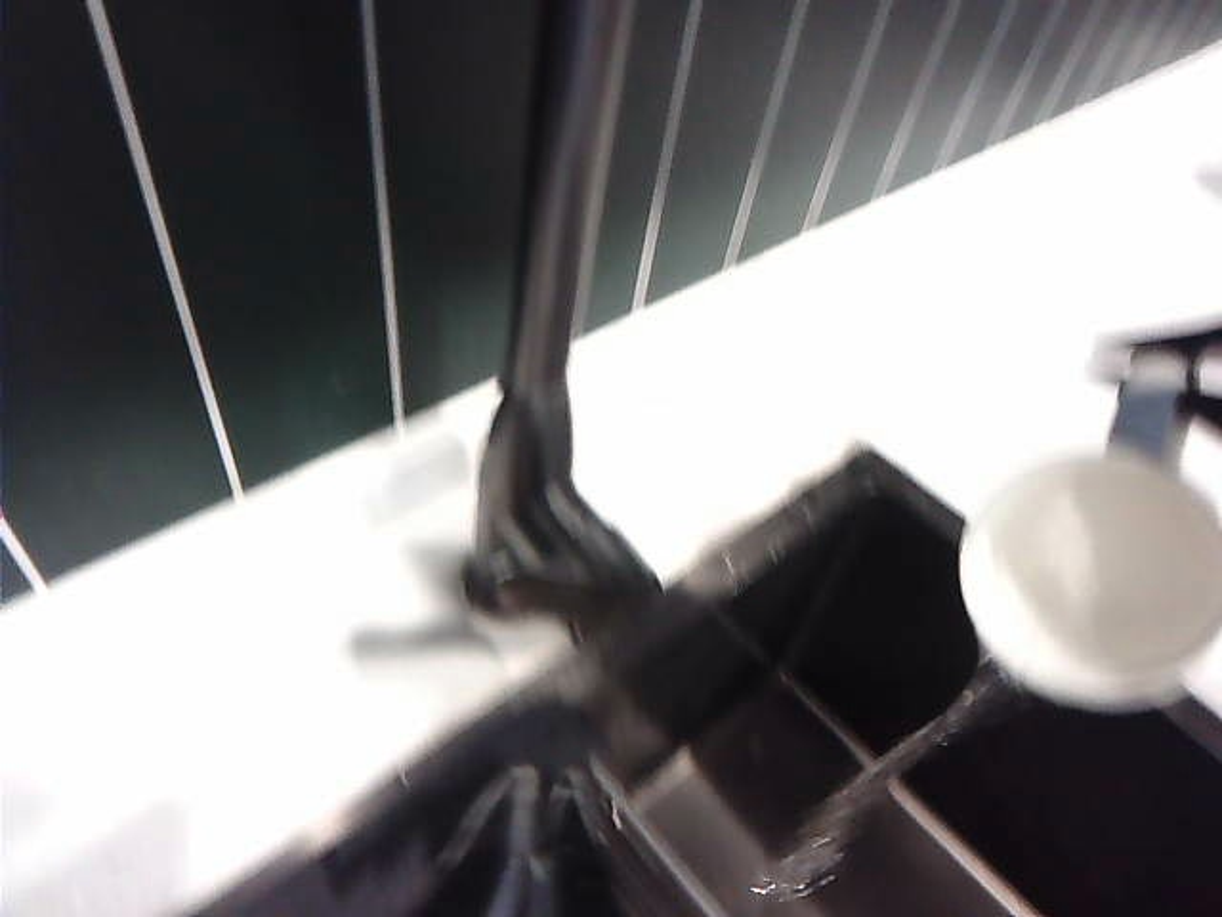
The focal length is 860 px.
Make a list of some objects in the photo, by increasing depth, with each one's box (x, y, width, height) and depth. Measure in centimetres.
black faucet: [466, 0, 193, 634], 34.7 cm
black sink: [206, 453, 1016, 464], 57.7 cm

